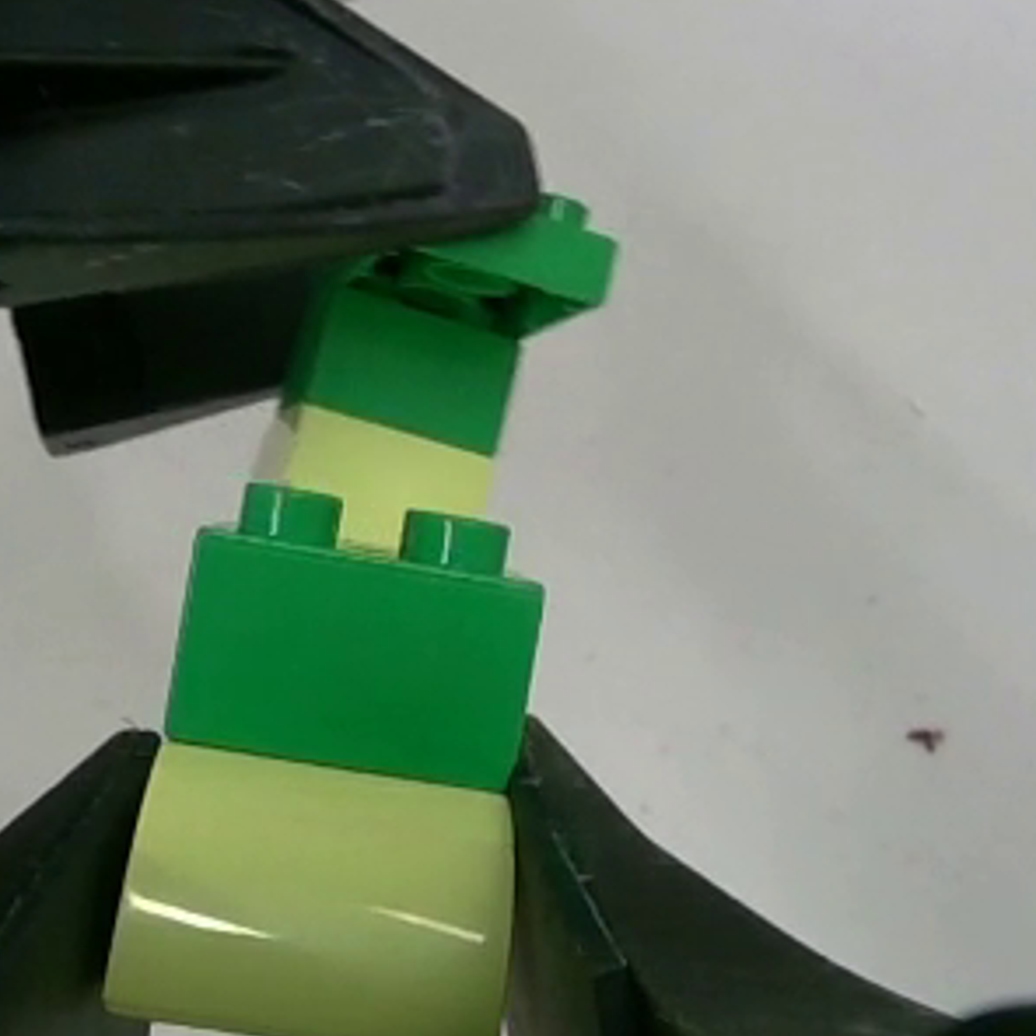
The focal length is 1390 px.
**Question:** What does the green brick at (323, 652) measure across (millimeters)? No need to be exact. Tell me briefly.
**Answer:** Looks like 19 millimetres.

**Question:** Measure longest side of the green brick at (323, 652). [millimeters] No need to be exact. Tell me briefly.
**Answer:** Looks like 32 millimetres.

